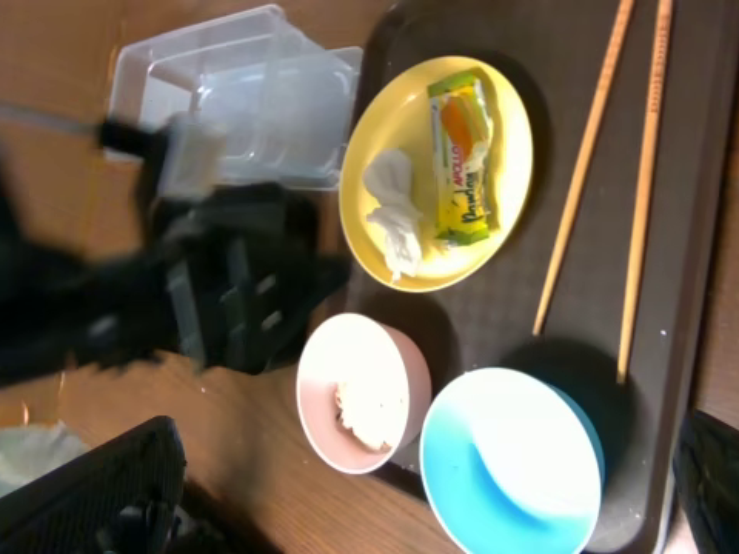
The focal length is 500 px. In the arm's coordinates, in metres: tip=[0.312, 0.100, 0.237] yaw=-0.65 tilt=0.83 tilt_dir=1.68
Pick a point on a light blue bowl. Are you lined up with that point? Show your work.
Light blue bowl: pixel (493, 523)
Going straight down, the gripper lands at: (677, 382)
Error right in the picture ≈ -0.113 m
Error up in the picture ≈ -0.096 m
Picture right, in the arm's axes = (cos(yaw), sin(yaw)) = (cos(-0.65), sin(-0.65)) = (0.796, -0.605)
Picture up, in the arm's axes = (-sin(yaw), cos(yaw)) = (0.605, 0.796)
Move = error right × picture right + error up × picture up = -0.113 × (0.796, -0.605) + (-0.096) × (0.605, 0.796) = (-0.148, -0.008) m
Target = tip + move = (0.312, 0.100) + (-0.148, -0.008) = (0.164, 0.092) m
Length of the move = √((-0.148)² + (-0.008)²) = 0.148 m
Lined up (within 0.02 m)? 0.148 ≥ 0.02, so no
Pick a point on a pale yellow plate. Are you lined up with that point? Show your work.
Pale yellow plate: pixel (394, 123)
Going straight down, the gripper lands at: (677, 382)
Error right in the picture ≈ -0.204 m
Error up in the picture ≈ 0.209 m
Picture right, in the arm's axes = (cos(yaw), sin(yaw)) = (cos(-0.65), sin(-0.65)) = (0.796, -0.605)
Picture up, in the arm's axes = (-sin(yaw), cos(yaw)) = (0.605, 0.796)
Move = error right × picture right + error up × picture up = -0.204 × (0.796, -0.605) + 0.209 × (0.605, 0.796) = (-0.036, 0.290) m
Target = tip + move = (0.312, 0.100) + (-0.036, 0.290) = (0.276, 0.390) m
Length of the move = √((-0.036)² + 0.290²) = 0.292 m
Lined up (within 0.02 m)? 0.292 ≥ 0.02, so no
